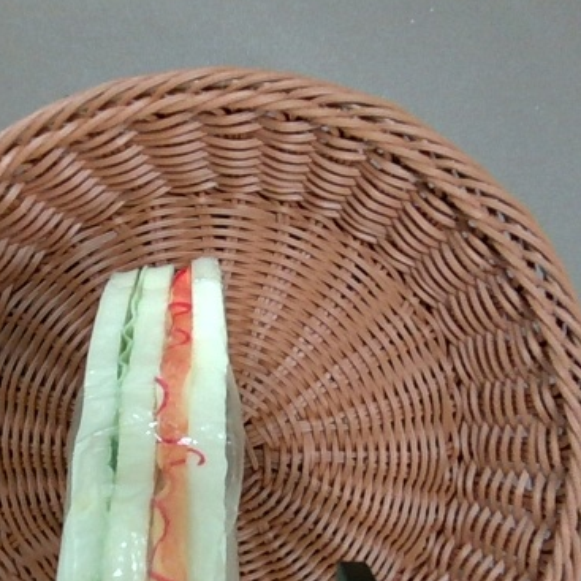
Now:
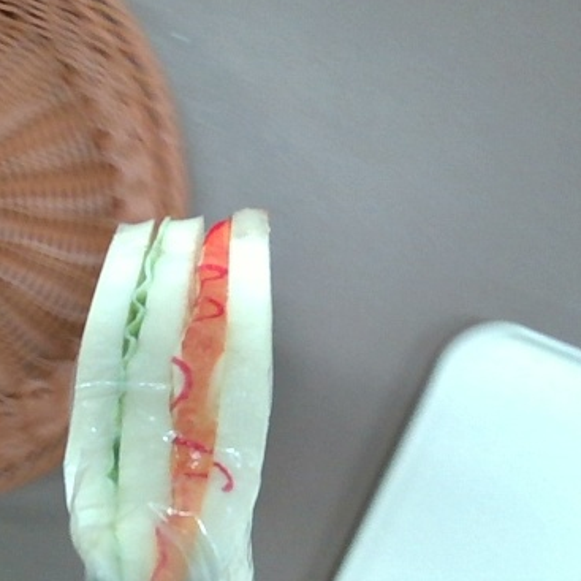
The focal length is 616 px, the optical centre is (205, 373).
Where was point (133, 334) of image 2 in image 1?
moved
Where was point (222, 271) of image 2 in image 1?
moved
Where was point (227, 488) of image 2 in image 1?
moved
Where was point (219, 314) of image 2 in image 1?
moved
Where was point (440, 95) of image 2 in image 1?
out of view
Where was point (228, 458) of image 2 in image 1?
moved
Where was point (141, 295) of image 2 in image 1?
moved
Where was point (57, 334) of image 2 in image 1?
out of view
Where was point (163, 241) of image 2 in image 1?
moved
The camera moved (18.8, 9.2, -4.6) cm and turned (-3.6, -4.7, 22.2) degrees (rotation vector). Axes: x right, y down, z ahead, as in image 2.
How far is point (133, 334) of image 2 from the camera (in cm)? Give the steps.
Match in image 1: it moved, so can't triangulate
Depth ≈ 16.7 cm
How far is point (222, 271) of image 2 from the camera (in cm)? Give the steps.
Match in image 1: it moved, so can't triangulate
Depth ≈ 18.0 cm
